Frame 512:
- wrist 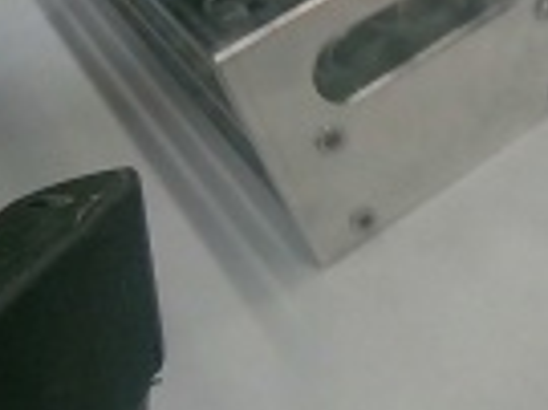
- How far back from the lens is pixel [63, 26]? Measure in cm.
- 39.3cm or so.
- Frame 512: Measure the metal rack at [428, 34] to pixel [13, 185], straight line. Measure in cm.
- The distance is about 16.5cm.
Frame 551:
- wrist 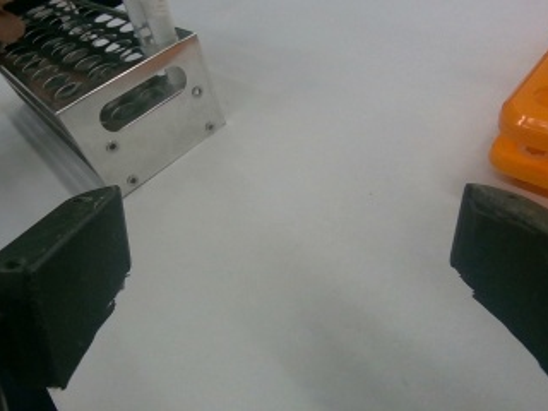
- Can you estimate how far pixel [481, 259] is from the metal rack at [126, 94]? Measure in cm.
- Somewhere around 22.6cm.
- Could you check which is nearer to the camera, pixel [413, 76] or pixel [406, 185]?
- Pixel [406, 185], it seems.
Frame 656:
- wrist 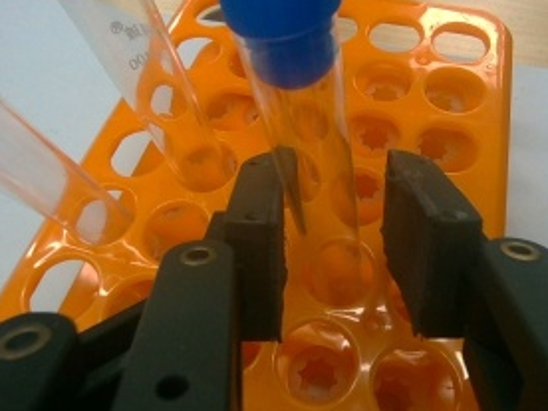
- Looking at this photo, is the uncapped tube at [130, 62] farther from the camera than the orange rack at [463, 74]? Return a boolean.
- False
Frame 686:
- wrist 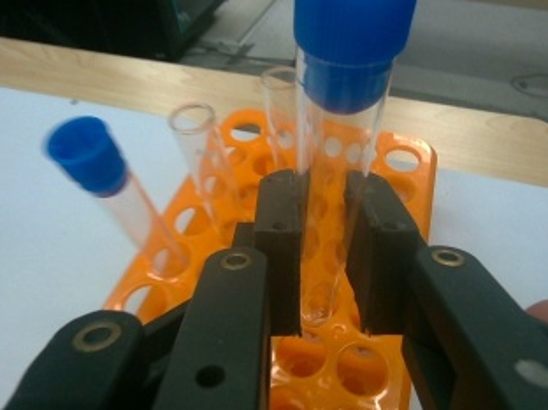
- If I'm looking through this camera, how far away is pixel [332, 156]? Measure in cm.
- Around 6.1cm.
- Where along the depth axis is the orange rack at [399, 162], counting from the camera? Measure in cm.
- It's 20.8cm away.
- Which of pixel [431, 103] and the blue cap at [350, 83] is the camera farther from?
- pixel [431, 103]
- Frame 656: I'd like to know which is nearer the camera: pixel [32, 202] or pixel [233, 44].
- Pixel [32, 202] sits closer.
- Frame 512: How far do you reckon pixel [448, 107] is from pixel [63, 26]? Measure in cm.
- About 21.1cm, straight-line.
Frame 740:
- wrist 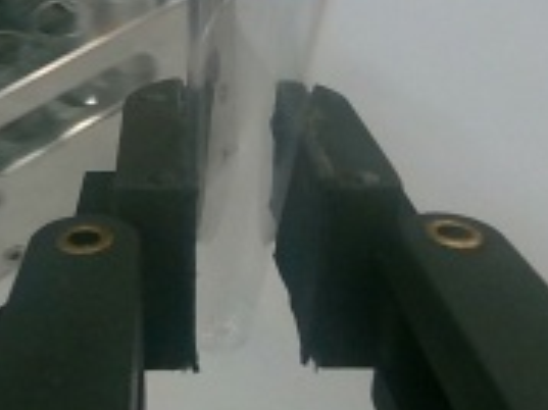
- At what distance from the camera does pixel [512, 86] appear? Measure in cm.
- The camera is 28.5cm from pixel [512, 86].
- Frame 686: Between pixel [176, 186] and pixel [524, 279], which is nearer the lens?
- Pixel [524, 279] is closest.
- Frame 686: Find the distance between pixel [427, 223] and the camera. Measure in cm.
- Maybe 17.6cm.
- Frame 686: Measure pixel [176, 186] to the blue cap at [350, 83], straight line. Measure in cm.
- Looks like 22.7cm.
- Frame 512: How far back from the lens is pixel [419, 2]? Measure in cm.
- Pixel [419, 2] sits about 22.4cm away.
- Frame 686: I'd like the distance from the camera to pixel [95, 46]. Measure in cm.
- Somewhere near 141.9cm.
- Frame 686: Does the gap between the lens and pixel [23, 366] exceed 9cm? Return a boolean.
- True
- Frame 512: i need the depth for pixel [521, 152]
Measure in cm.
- Estimated at 24.9cm.
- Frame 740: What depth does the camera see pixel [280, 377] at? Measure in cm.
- Depth: 20.9cm.
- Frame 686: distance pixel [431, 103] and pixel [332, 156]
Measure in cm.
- Best guess: 31.6cm.
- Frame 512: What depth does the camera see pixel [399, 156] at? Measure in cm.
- About 23.6cm from the camera.
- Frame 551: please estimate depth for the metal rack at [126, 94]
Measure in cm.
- Estimated at 23.7cm.
